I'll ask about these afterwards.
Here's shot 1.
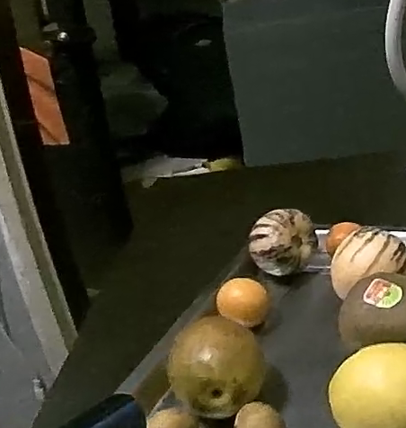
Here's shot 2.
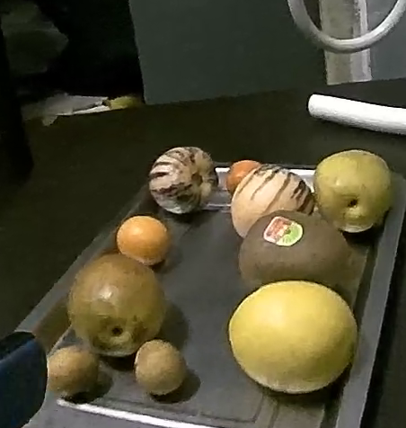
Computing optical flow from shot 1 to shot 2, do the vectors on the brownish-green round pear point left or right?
left
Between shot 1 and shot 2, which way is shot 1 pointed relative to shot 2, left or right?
left
